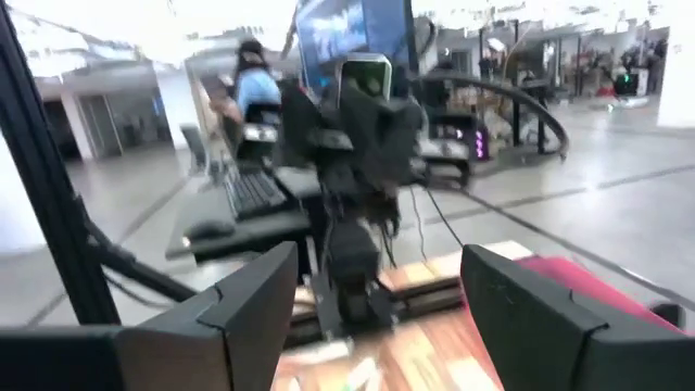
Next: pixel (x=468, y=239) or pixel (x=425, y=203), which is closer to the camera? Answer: Closer: pixel (x=468, y=239)
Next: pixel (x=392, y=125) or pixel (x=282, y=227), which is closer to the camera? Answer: Closer: pixel (x=392, y=125)
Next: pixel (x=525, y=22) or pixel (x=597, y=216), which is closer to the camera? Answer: Closer: pixel (x=597, y=216)
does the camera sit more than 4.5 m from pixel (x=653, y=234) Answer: nope
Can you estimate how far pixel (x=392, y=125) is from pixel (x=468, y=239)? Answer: Close to 2.66 m.
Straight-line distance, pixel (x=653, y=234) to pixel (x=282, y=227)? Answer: Estimated: 2.79 m.
